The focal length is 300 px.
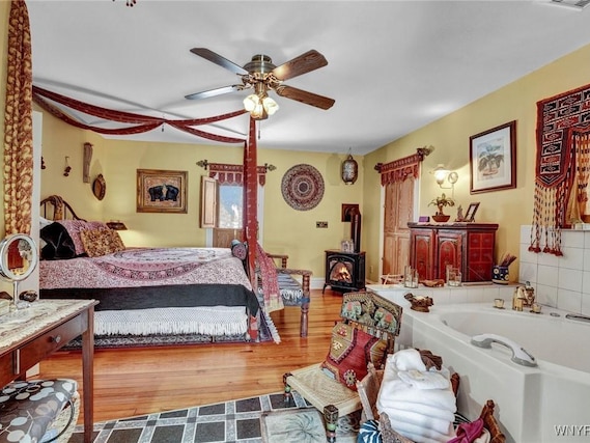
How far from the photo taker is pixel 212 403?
6.50ft

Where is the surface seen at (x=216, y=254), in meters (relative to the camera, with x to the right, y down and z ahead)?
(-0.95, 0.40, 3.52)

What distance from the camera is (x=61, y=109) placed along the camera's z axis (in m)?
3.46

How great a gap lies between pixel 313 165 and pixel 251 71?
334 centimetres

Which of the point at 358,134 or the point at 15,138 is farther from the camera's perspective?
the point at 358,134

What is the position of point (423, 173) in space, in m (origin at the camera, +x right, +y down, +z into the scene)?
(1.71, -0.64, 4.01)

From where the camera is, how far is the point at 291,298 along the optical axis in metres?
3.22

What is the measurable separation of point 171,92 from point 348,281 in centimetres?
368

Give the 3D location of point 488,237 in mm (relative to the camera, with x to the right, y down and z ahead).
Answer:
(1779, 143, 2785)

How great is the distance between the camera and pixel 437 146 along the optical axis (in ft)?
12.4

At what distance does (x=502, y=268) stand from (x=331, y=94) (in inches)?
89.2

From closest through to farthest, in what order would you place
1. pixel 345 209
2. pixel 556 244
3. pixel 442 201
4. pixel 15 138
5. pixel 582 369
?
pixel 15 138
pixel 582 369
pixel 556 244
pixel 442 201
pixel 345 209

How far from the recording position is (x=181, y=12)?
1849 millimetres

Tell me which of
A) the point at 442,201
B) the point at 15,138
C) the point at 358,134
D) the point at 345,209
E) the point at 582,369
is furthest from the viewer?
the point at 345,209

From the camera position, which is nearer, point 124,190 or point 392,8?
point 392,8

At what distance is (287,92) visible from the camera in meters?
2.36

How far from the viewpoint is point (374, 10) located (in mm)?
1827

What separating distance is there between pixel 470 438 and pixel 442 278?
1814mm

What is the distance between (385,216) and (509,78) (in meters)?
2.56

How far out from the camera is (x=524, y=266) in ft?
8.65

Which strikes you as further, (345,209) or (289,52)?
(345,209)

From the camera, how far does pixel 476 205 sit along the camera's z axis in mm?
3096

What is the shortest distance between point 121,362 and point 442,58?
143 inches
